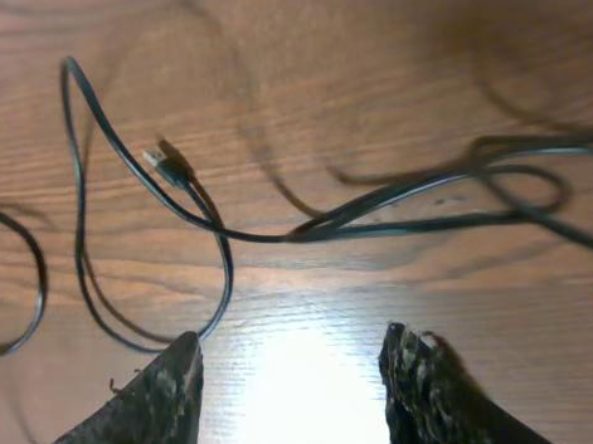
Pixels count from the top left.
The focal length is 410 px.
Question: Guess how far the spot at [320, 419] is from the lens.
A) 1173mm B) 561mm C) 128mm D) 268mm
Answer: D

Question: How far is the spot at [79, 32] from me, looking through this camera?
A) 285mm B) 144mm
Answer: A

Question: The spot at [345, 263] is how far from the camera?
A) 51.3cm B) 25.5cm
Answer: B

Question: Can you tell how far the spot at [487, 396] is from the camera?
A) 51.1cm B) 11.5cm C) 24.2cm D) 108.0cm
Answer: C

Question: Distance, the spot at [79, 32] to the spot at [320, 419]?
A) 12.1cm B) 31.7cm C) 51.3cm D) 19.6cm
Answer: B

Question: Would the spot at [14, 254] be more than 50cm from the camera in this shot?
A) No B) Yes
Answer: A

